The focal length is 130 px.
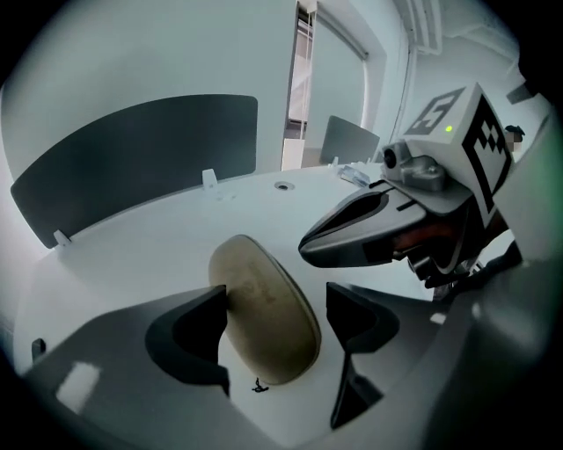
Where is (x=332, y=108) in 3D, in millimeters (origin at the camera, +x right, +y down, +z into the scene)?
(382, -817, 739)

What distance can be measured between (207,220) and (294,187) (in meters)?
0.273

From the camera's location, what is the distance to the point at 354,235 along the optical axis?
85 mm

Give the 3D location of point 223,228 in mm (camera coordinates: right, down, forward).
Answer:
(-110, 11, 253)

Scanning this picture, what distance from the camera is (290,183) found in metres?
0.436

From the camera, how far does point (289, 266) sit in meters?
0.206

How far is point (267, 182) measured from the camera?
0.424 meters

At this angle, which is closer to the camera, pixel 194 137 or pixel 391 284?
pixel 391 284

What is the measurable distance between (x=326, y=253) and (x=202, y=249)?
0.204 meters

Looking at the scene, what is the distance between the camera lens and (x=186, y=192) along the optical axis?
1.100 feet

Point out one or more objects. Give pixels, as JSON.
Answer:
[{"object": "case", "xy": [263, 308]}]

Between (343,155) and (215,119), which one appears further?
(343,155)

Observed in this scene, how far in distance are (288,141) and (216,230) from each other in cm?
74.6

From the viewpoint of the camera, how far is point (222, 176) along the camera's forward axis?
376 mm

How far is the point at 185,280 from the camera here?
0.539 ft

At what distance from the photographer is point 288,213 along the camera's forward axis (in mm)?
312

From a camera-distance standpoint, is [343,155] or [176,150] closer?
[176,150]

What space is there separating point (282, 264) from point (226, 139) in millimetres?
348
